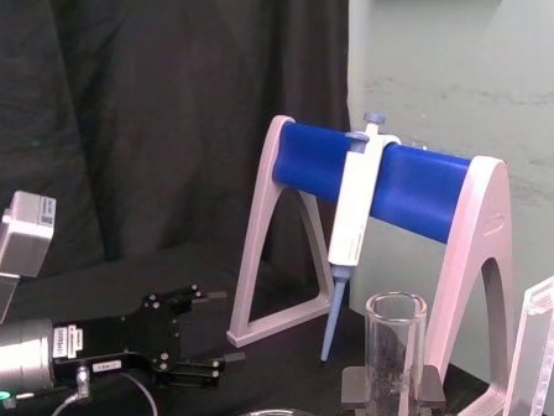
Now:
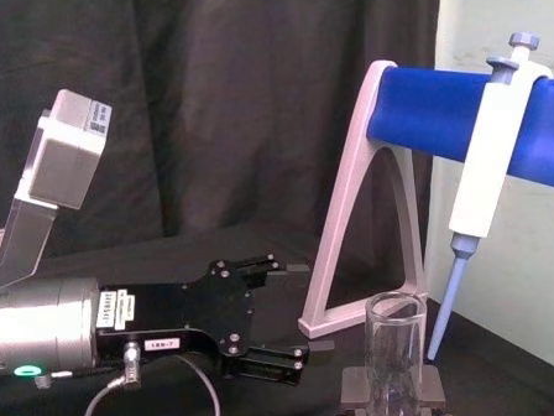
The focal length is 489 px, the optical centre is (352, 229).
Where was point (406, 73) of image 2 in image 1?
[299, 129]
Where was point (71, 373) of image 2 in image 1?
[33, 394]
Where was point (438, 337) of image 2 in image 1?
[328, 342]
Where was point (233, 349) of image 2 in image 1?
[163, 366]
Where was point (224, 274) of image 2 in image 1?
[155, 305]
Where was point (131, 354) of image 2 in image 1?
[82, 376]
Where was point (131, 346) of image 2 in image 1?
[82, 369]
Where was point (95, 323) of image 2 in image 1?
[52, 354]
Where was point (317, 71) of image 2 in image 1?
[240, 104]
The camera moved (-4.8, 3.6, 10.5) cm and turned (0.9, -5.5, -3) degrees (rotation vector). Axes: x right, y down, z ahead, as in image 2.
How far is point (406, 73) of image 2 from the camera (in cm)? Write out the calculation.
In image 1: (299, 129)
Lens distortion: small
Without the rotation = (299, 129) rotated by (-0.9, 5.5, 3) degrees = (351, 136)
Shift in y = 136 − 73 = 63 px
Pixels from centre = 136 − 229 = -93 px
Depth = (focal length × move down − pixels from centre × move ahead) / shift = (489 × 3.6 − (-93) × 10.5) / 63 = (1760.4 − (-976.5)) / 63 = 2736.9 / 63 = 43.4 cm
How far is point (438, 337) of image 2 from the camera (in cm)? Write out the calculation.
In image 1: (328, 342)
Lens distortion: small
Without the rotation = (328, 342) rotated by (-0.9, 5.5, 3) degrees = (369, 350)
Shift in x = 369 − 438 = -69 px
Pixels from centre = 369 − 352 = 17 px
Depth = (focal length × move right − pixels from centre × move ahead) / shift = (489 × (-4.8) − 17 × 10.5) / (-69) = (-2347.2 − 178.5) / (-69) = -2525.7 / (-69) = 36.6 cm
